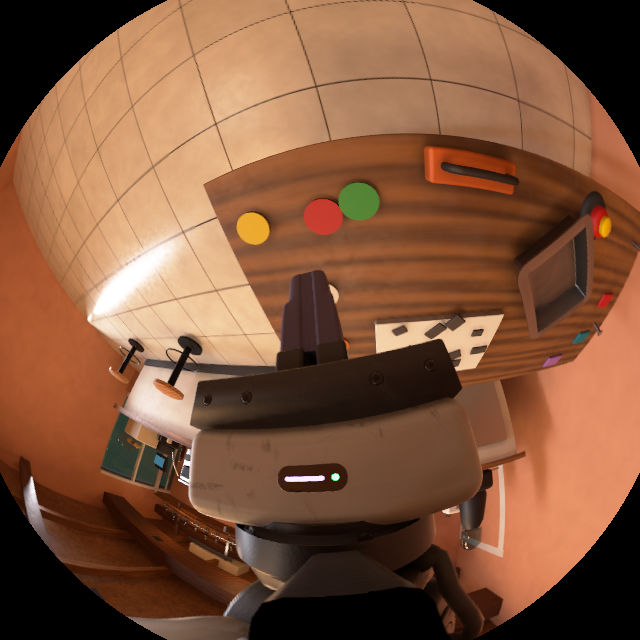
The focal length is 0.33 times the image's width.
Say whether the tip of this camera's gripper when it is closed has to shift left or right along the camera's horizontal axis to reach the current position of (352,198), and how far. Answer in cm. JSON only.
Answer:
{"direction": "right", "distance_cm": 4.7}

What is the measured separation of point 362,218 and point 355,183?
0.171ft

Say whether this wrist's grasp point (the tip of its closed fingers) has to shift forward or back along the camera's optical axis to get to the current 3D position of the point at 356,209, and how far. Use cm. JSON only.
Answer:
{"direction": "forward", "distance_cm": 13.4}

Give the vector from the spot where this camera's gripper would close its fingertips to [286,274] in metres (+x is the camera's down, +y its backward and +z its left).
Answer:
(-0.066, -0.240, 0.056)

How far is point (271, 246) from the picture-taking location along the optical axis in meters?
0.331

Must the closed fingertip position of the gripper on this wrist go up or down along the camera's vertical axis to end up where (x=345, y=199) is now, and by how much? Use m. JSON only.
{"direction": "up", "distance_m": 0.148}

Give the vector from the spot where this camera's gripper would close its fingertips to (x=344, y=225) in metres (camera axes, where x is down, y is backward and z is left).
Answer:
(-0.124, -0.162, -0.039)

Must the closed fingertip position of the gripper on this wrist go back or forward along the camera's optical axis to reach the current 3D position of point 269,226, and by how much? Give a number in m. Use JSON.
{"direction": "forward", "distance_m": 0.169}

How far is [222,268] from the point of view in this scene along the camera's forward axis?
1415 millimetres

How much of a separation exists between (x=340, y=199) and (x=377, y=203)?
1.99 inches

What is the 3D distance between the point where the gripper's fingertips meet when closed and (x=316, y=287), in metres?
0.026

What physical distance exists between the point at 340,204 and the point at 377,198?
0.169 feet

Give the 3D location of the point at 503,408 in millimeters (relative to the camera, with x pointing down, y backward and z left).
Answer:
(762, -1245, -1580)

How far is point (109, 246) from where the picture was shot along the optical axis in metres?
1.281

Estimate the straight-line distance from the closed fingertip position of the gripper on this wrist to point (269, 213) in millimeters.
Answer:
227

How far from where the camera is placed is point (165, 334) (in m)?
2.219

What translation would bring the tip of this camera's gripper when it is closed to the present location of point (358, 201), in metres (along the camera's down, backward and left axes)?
(-0.146, -0.125, -0.055)

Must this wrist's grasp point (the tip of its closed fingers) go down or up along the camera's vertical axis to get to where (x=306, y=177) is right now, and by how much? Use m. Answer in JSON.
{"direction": "up", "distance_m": 0.178}

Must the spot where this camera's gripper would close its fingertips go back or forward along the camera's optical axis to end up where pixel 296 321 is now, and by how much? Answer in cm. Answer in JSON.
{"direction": "back", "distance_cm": 3.8}

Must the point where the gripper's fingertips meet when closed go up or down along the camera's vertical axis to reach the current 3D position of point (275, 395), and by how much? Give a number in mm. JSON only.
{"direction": "down", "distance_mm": 39}
